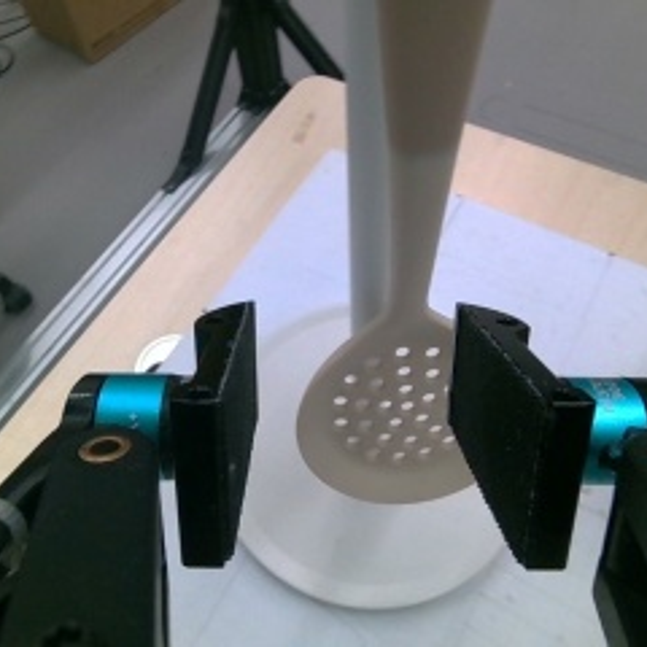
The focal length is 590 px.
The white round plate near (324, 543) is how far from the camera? Approx. 356mm
